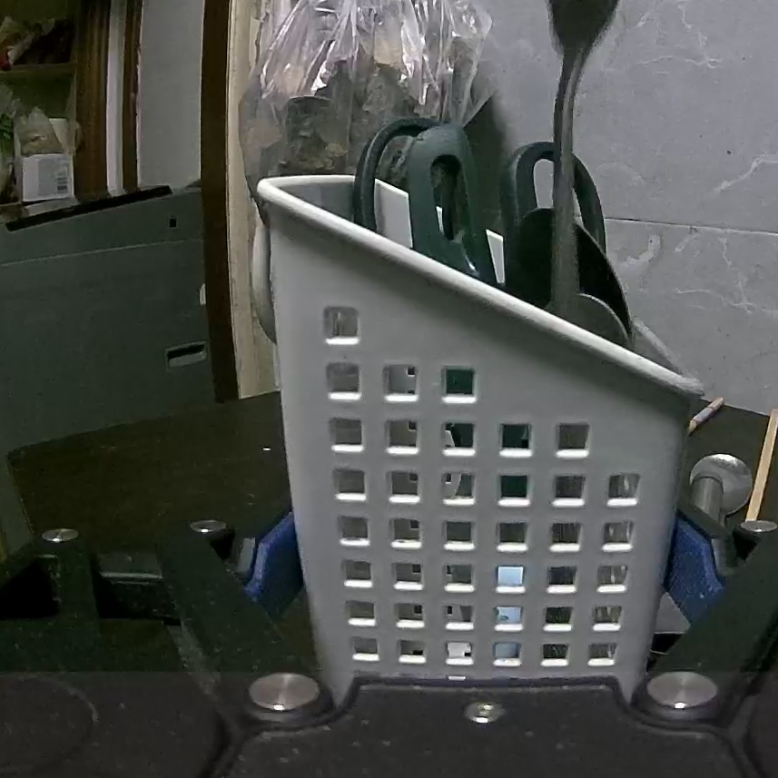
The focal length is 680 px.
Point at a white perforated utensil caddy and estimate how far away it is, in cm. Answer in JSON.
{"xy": [477, 478], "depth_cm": 10.8}
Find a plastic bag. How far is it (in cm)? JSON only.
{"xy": [368, 34], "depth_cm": 50.3}
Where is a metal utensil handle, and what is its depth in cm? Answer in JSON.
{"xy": [712, 478], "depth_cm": 35.2}
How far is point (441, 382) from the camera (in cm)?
10.4
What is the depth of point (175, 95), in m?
1.35
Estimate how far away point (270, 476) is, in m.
0.39
